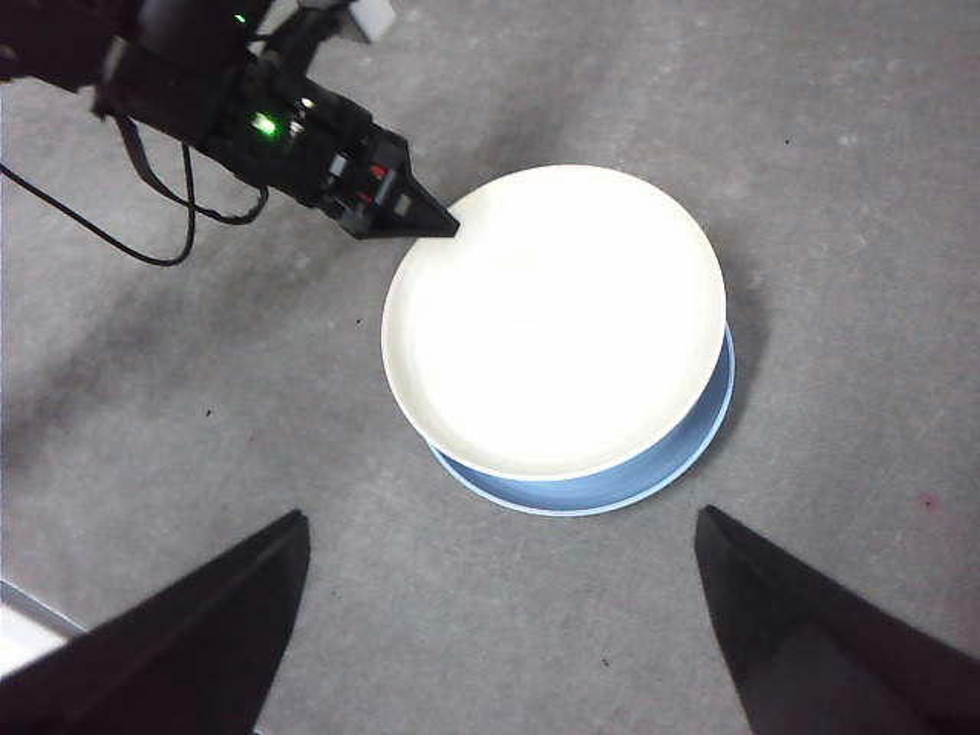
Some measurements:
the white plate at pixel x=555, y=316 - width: 20 cm.
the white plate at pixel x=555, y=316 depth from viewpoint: 42 cm.
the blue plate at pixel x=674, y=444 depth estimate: 39 cm.
